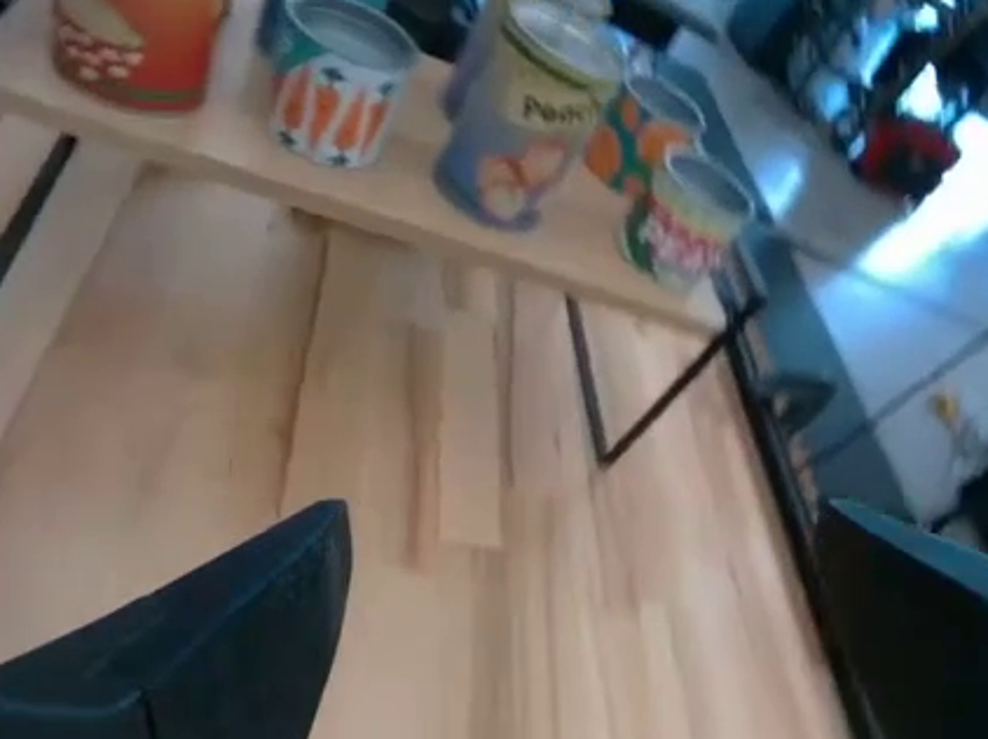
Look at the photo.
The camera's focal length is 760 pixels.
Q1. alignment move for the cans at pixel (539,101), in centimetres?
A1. 0.4 left, then 6.1 up

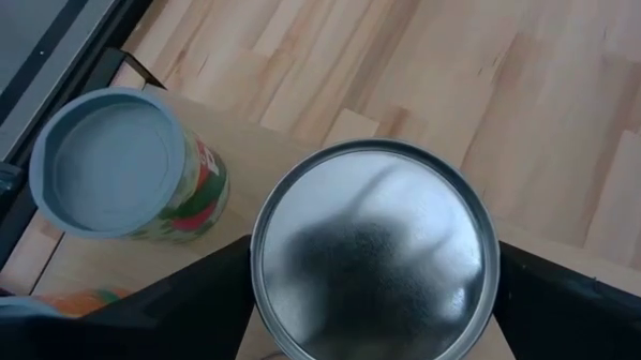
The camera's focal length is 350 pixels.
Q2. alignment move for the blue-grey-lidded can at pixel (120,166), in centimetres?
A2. 10.4 left, then 1.8 up

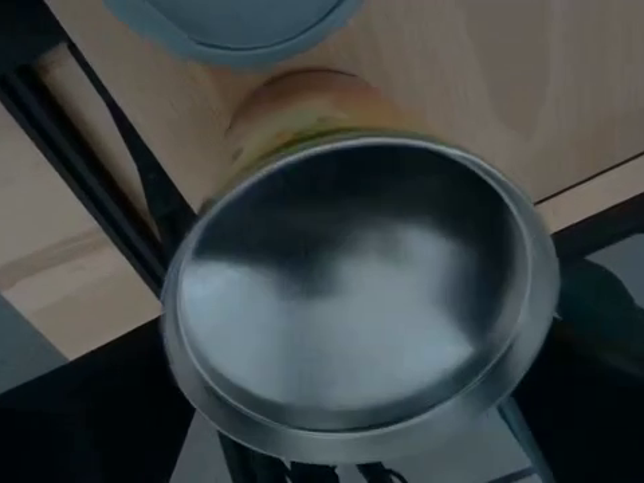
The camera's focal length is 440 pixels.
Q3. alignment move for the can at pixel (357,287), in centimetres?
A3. 0.2 left, then 1.7 up

